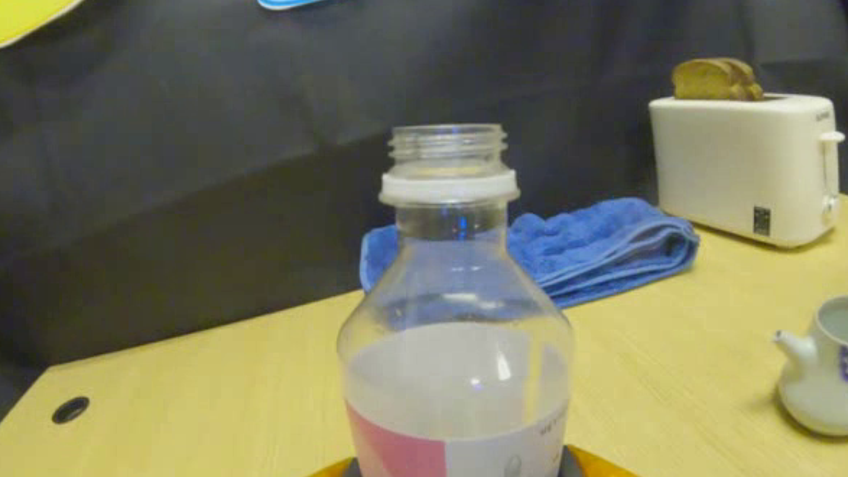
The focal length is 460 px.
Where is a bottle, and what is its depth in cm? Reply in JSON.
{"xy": [455, 340], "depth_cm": 9.4}
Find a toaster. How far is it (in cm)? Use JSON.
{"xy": [744, 149], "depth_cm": 40.6}
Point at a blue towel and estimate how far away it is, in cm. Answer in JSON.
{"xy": [608, 246], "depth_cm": 42.4}
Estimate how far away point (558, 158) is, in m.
0.55
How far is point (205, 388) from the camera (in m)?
0.37
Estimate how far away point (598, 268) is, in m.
0.41
